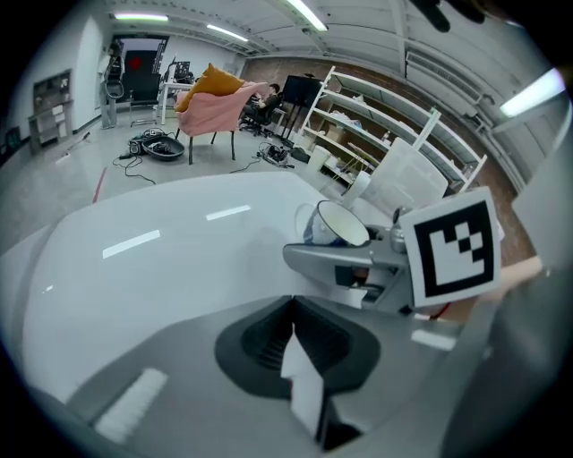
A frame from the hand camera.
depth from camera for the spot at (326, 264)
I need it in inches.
approx. 4.5in
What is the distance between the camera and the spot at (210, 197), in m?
approx. 0.219m
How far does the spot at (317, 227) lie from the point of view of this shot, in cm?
approx. 13.9cm
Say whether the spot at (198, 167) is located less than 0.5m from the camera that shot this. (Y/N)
N
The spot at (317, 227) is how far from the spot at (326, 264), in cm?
approx. 4.1cm
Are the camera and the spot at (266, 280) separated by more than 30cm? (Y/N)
N
